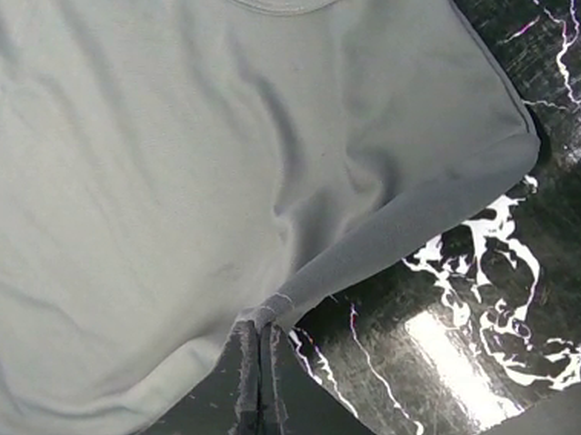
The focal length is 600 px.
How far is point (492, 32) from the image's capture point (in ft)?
0.88

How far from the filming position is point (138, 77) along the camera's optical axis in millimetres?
365

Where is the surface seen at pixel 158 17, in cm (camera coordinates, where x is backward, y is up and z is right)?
(-35.5, 11.6, -7.7)

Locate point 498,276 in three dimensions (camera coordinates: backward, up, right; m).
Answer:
(-0.279, -0.027, 0.096)

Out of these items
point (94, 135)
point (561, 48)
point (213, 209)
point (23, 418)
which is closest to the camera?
point (561, 48)

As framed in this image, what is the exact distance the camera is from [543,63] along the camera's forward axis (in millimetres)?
260

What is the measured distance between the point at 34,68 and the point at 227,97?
0.527 feet

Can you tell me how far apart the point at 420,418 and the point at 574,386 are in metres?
0.08

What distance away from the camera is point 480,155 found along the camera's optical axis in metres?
0.28

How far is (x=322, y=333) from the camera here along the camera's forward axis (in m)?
0.33

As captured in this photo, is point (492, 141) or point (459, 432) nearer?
point (492, 141)

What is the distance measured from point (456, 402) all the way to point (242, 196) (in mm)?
156

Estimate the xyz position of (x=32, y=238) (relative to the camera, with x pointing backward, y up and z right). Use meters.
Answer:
(-0.432, -0.015, -0.189)

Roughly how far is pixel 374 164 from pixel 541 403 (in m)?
0.14

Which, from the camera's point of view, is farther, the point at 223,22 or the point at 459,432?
the point at 223,22

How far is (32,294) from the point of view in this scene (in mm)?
438

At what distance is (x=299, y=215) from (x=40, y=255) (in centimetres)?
22.1

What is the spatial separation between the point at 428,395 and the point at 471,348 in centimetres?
3.5

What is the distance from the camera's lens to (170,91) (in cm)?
35.4

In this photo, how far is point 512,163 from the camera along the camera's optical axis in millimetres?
268

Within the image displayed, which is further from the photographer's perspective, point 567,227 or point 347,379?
point 347,379

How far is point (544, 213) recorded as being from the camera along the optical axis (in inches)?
10.49

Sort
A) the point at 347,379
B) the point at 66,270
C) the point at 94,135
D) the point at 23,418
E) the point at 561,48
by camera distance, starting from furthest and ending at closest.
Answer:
1. the point at 23,418
2. the point at 66,270
3. the point at 94,135
4. the point at 347,379
5. the point at 561,48
